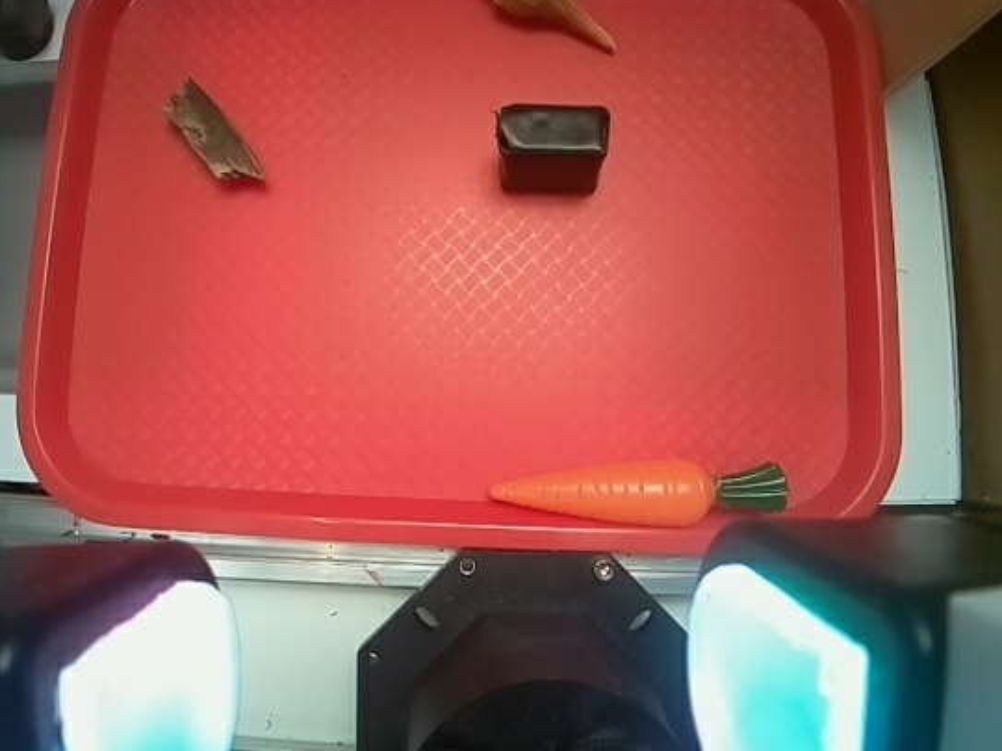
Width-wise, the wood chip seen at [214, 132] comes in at 2 centimeters.
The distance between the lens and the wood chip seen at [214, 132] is 30 centimeters.
